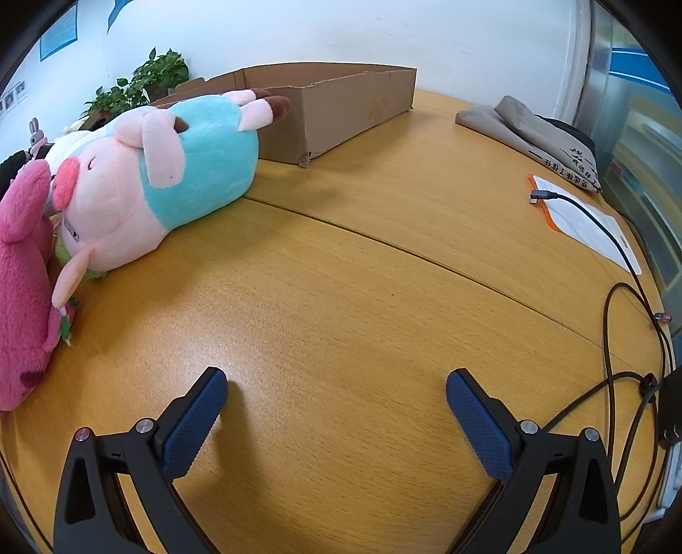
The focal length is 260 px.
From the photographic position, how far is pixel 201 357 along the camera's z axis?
0.394 feet

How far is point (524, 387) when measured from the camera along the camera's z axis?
0.353 ft

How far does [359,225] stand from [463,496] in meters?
0.174

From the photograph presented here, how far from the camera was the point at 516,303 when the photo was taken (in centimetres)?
13.9

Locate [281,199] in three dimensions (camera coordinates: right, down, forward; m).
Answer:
(-0.046, -0.076, 0.198)

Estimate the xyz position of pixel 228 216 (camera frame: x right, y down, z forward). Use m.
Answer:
(-0.087, -0.062, 0.188)

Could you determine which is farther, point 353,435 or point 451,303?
point 451,303

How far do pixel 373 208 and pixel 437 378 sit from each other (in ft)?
0.430

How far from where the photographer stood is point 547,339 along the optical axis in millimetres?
123

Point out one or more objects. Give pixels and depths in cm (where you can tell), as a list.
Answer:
- teal shirt (206,174): 14.0 cm
- cardboard box (341,111): 22.3 cm
- round wooden table (362,277): 15.1 cm
- folded grey garment (537,136): 30.2 cm
- magenta plush (21,281)

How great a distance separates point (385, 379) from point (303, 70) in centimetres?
59.9

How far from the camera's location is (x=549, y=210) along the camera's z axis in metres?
0.203

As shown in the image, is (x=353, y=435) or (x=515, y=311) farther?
(x=515, y=311)

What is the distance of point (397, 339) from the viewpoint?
12.8cm

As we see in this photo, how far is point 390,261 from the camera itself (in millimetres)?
158

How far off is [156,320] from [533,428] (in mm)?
191

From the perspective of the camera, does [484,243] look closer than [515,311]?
No

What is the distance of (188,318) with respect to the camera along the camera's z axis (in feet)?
0.439
